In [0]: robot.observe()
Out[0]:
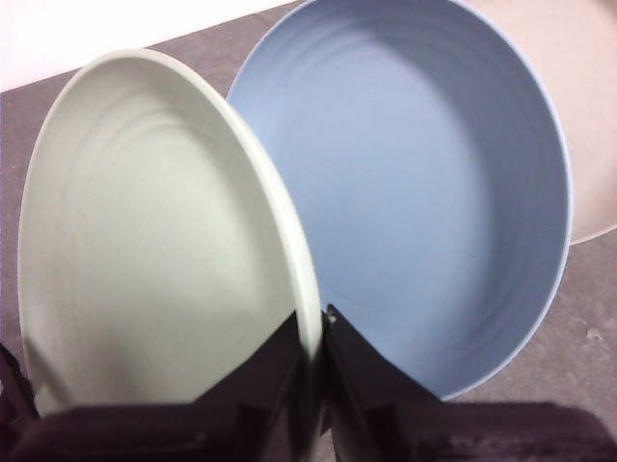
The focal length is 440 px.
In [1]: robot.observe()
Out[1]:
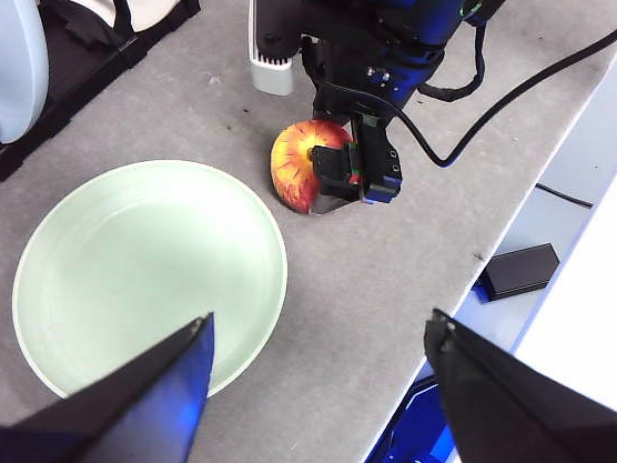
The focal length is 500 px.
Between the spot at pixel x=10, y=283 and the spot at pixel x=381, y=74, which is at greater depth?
The spot at pixel x=10, y=283.
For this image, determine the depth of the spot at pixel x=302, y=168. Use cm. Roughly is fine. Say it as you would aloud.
Thirty-eight centimetres.
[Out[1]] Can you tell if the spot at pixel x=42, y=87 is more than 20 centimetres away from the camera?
Yes.
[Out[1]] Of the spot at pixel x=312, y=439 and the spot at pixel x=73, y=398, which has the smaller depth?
The spot at pixel x=73, y=398.
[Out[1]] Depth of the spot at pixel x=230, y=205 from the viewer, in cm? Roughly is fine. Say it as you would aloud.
Forty-two centimetres.
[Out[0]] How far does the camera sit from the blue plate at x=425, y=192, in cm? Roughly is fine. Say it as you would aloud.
Twenty-one centimetres.
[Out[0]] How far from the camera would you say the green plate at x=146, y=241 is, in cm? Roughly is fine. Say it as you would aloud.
Eighteen centimetres.
